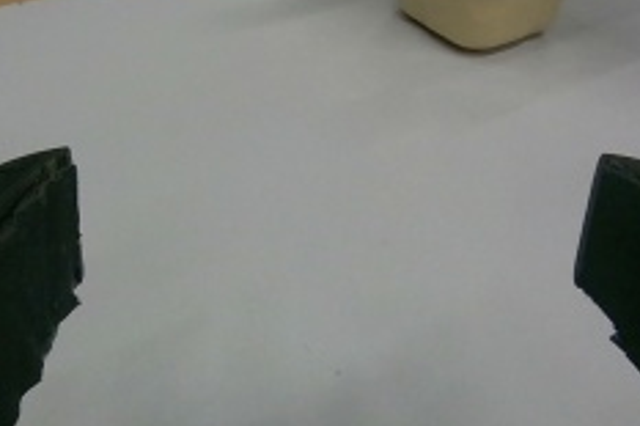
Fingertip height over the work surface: 10 cm
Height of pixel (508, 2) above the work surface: 4 cm
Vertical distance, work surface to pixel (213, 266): 0 cm
